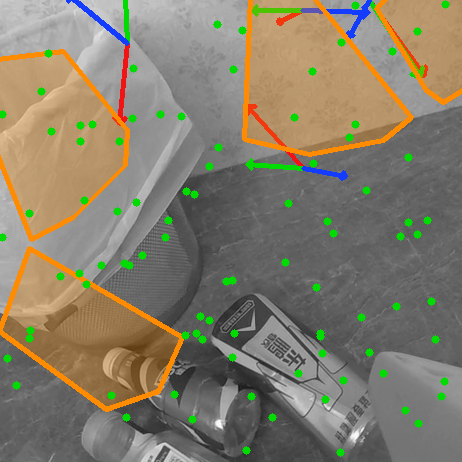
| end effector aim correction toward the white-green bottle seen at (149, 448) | left 1.0 in and down 8.2 in |
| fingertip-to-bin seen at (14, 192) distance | 6.8 in |
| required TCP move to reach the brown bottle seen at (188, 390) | right 0.2 in, down 7.0 in and forward 5.8 in |
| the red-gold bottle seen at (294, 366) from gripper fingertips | 8.7 in |
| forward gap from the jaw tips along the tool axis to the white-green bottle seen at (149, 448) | 4.6 in |
